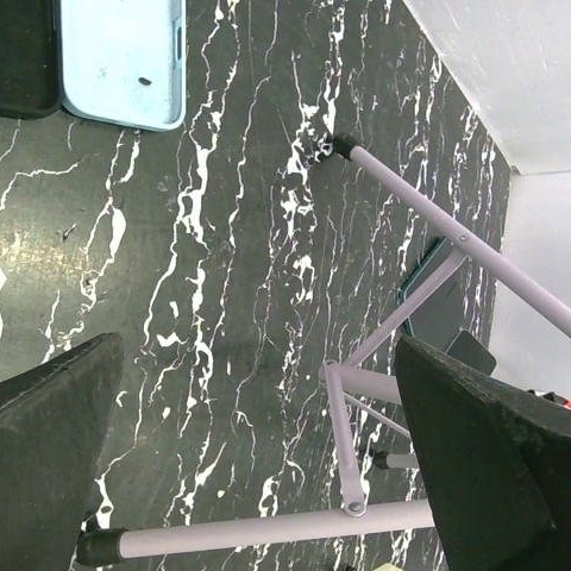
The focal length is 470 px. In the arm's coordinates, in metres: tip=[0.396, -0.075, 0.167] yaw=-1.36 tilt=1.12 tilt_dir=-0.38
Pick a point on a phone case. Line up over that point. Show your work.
Phone case: at (123, 46)
Where the gripper would land: (50, 316)
Offset right in the image ~ 0.035 m
Offset up in the image ~ 0.149 m
Image right, in the arm's axes = (cos(yaw), sin(yaw)) = (cos(-1.36), sin(-1.36)) = (0.209, -0.978)
Image up, in the arm's axes = (-sin(yaw), cos(yaw)) = (0.978, 0.209)
Move = offset right * image right + offset up * image up = 0.035 * (0.209, -0.978) + 0.149 * (0.978, 0.209) = (0.153, -0.003) m
New position = tip + move = (0.396, -0.075) + (0.153, -0.003) = (0.549, -0.078) m
Distance to move = sqrt(0.153**2 + (-0.003)**2) = 0.153 m
Already lined up (within 0.02 m)? 0.153 >= 0.02, so no
